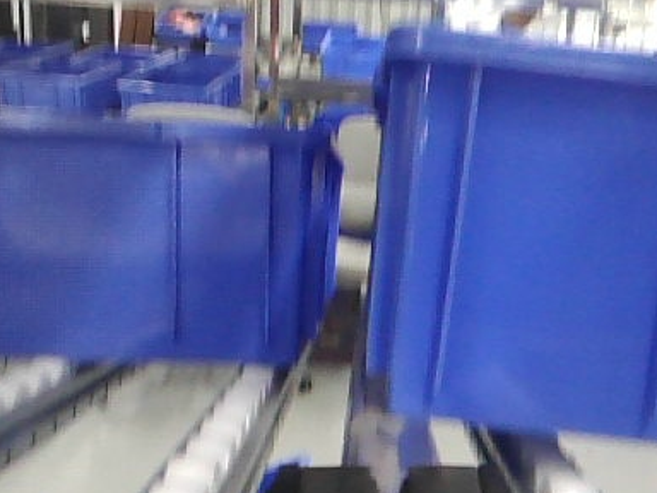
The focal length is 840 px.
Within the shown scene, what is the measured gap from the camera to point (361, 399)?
421 mm

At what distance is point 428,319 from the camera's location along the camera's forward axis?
39.8cm

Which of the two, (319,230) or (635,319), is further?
(319,230)

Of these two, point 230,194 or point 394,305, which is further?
point 230,194

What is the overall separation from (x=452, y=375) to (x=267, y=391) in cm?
20.2

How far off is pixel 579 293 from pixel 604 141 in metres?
0.072

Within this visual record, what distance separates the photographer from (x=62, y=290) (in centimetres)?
60.2

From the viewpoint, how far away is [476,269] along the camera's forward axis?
0.395 m

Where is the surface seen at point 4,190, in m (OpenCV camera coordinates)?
(-0.222, -0.038, 0.599)

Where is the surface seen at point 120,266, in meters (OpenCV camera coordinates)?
(-0.145, 0.014, 0.601)

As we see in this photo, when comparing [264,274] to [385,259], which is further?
[264,274]

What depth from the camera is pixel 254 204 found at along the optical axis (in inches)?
23.74

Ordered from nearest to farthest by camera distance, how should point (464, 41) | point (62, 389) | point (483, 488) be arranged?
point (483, 488)
point (464, 41)
point (62, 389)

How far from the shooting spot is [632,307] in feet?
1.310

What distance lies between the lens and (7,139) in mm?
591

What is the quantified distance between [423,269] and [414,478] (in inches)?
11.55

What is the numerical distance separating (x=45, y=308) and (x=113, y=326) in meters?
0.047

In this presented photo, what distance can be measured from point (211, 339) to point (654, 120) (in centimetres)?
34.9

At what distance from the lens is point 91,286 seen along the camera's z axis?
0.602 metres

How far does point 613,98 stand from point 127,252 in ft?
1.164

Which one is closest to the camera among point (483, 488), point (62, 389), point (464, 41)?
point (483, 488)

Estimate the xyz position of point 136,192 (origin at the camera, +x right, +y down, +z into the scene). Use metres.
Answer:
(-0.133, -0.037, 0.598)

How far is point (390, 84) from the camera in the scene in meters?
0.403
